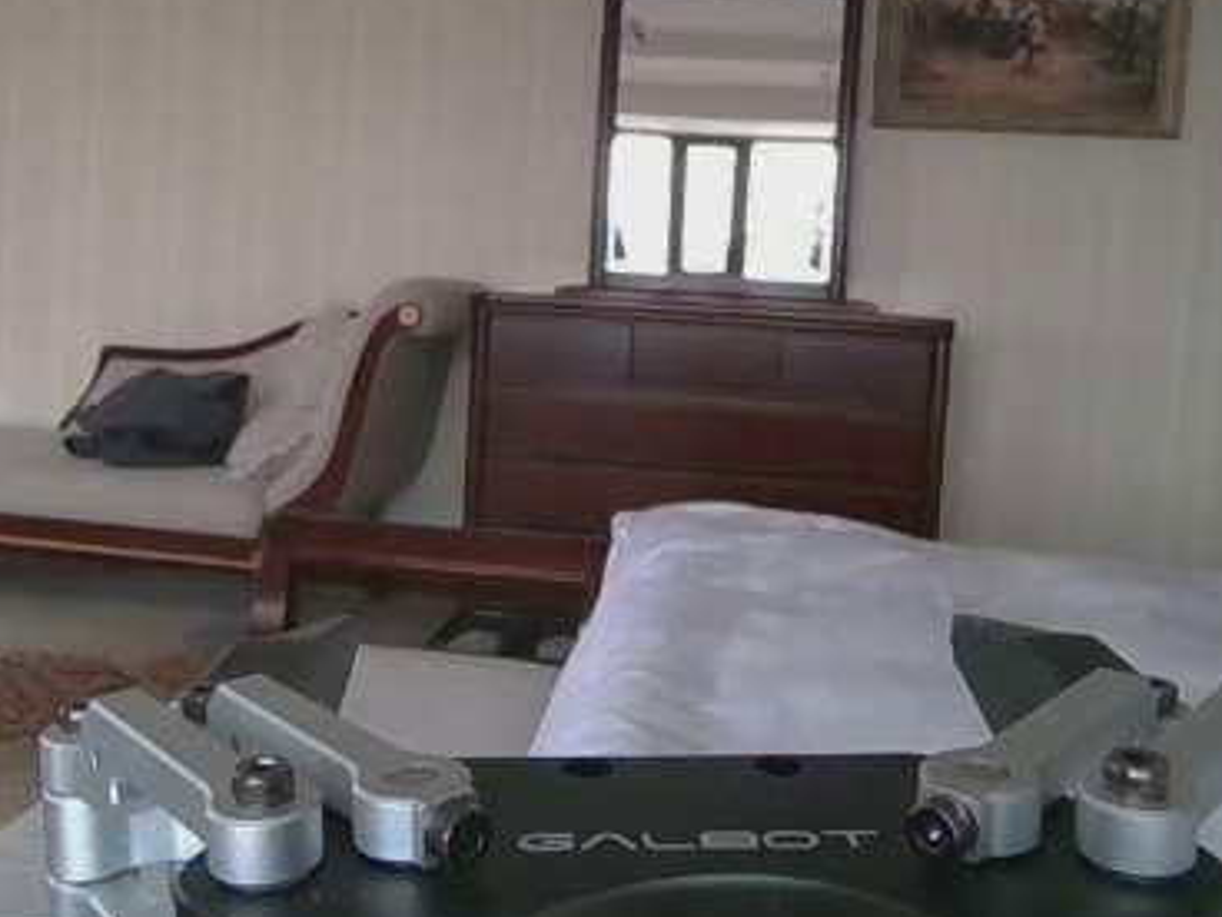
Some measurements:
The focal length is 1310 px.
The overall length of the black fabric @ (171, 416) works out to 0.44 meters.
